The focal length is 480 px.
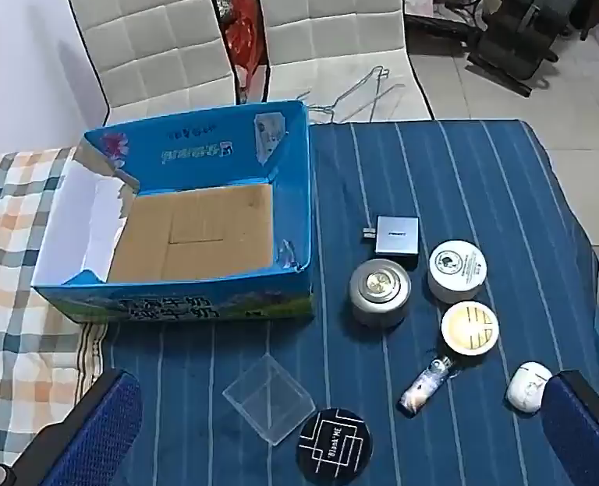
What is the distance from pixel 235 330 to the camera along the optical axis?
0.560 metres

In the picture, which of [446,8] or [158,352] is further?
[446,8]

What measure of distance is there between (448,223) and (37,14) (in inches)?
50.03

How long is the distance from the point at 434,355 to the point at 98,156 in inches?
20.80

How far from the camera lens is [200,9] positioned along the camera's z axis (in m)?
1.153

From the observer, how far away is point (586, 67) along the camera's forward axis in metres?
1.778

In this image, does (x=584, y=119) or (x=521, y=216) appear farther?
(x=584, y=119)

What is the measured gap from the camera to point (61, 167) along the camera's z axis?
765 mm

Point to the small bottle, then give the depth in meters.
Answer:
(425, 386), 0.483 meters

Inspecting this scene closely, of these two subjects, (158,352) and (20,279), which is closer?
(158,352)

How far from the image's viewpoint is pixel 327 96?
119.9 cm

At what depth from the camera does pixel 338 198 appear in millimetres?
643

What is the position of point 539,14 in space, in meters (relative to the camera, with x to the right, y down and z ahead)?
(0.885, -0.863, 1.488)

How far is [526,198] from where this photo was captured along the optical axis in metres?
0.601

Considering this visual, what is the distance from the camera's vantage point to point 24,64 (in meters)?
1.111

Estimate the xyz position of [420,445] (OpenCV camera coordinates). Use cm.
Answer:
(12.3, 21.4, 46.0)

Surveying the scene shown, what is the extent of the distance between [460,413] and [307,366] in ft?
0.581

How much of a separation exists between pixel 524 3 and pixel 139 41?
1380 millimetres
